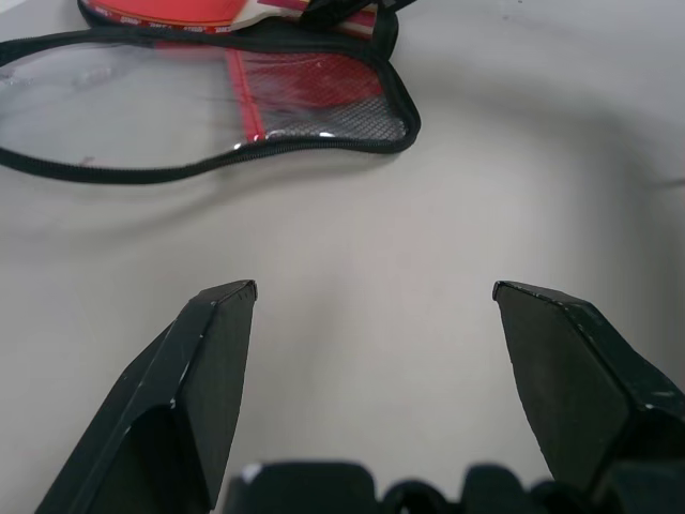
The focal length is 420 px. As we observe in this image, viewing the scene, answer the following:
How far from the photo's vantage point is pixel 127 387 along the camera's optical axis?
61 millimetres

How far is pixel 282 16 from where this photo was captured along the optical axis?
31.7cm

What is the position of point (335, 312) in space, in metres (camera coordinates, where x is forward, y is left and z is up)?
(0.198, 0.003, -0.025)

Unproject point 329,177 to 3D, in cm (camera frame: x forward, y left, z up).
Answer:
(24.7, 0.8, 4.8)

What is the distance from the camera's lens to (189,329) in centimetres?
6.9

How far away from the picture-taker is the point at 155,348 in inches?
2.57

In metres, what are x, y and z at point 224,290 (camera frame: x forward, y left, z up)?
(0.089, 0.025, -0.007)

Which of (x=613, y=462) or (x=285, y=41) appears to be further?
(x=285, y=41)

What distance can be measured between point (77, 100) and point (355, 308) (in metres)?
0.22

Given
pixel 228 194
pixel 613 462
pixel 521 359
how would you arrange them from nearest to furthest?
pixel 613 462
pixel 521 359
pixel 228 194

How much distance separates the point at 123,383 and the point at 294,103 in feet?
0.80

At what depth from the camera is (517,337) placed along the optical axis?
92 mm

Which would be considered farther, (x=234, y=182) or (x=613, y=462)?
(x=234, y=182)

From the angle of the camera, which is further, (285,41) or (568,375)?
(285,41)

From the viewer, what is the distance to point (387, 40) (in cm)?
31.5

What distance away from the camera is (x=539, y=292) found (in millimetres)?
86

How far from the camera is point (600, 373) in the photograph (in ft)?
0.21

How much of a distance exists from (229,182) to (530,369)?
0.634 feet

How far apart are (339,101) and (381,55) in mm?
57

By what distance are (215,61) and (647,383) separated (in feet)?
1.02

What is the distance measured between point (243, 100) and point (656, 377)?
0.865 feet

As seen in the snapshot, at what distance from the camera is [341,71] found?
0.30m

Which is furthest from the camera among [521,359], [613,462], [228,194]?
[228,194]
